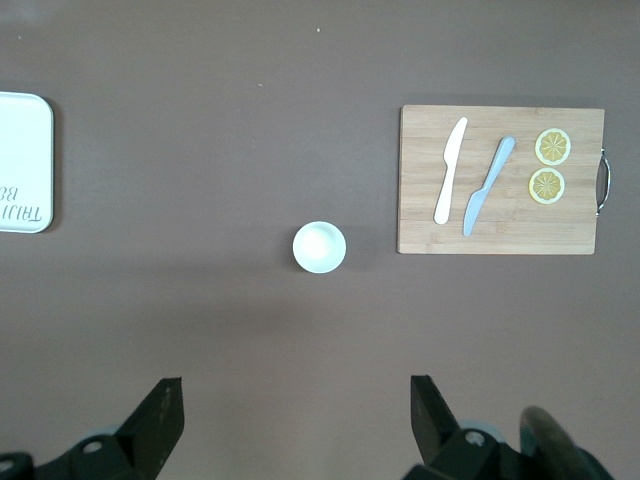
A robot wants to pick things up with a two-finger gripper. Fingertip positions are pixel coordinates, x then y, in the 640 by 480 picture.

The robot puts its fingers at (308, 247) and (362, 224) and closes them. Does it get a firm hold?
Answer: No

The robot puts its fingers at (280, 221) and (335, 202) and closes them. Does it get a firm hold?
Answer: No

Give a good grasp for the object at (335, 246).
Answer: [[290, 247], [347, 241]]

